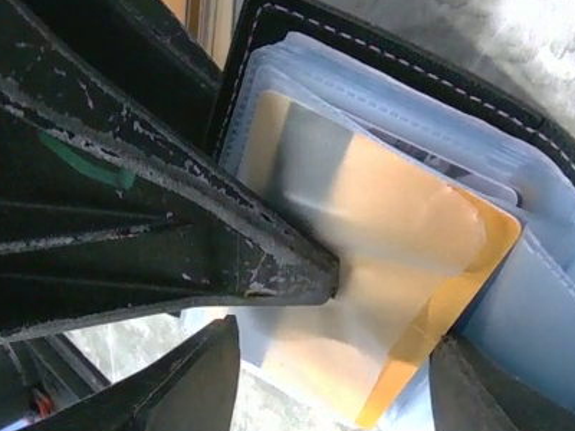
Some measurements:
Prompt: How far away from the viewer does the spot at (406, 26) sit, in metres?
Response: 0.132 metres.

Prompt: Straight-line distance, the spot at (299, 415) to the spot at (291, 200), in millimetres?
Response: 111 millimetres.

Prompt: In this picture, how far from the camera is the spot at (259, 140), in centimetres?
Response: 12.5 centimetres.

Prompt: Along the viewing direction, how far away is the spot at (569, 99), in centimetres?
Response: 10.9 centimetres.

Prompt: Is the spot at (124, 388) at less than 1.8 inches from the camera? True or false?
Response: False.

